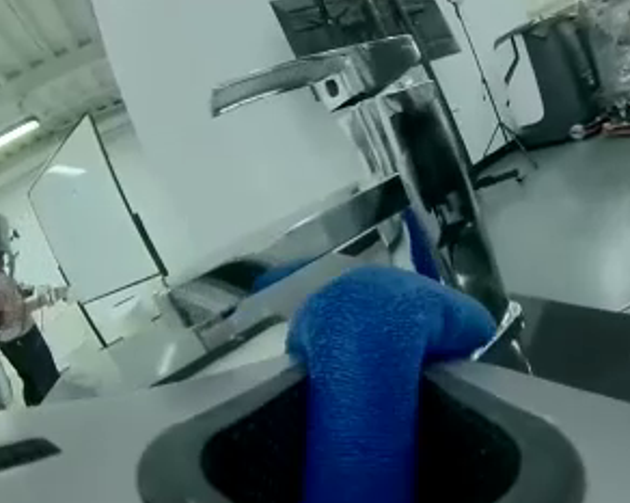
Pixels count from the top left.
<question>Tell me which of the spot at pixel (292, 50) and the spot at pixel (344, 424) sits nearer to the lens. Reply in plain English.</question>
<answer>The spot at pixel (344, 424) is closer.</answer>
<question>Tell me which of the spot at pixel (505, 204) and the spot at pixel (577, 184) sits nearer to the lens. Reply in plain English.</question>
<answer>The spot at pixel (577, 184) is closer.</answer>
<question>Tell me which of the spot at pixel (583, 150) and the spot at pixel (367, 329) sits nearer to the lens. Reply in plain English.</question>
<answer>The spot at pixel (367, 329) is closer.</answer>
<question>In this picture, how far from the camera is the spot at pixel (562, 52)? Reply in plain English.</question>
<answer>1.75 meters.</answer>
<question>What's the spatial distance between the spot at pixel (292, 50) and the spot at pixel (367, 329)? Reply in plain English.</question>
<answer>Roughly 1.96 meters.</answer>
